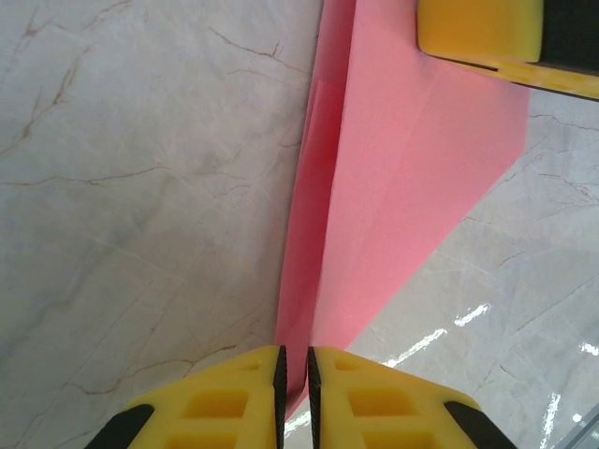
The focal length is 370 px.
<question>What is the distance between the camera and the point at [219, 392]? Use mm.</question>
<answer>70</answer>
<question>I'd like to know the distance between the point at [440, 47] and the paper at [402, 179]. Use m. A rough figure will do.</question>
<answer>0.04</answer>
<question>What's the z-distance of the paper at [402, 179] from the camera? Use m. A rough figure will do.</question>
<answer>0.12</answer>
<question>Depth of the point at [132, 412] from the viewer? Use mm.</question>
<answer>61</answer>
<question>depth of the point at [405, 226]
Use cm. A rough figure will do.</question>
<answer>12</answer>
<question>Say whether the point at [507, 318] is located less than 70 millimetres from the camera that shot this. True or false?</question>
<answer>false</answer>
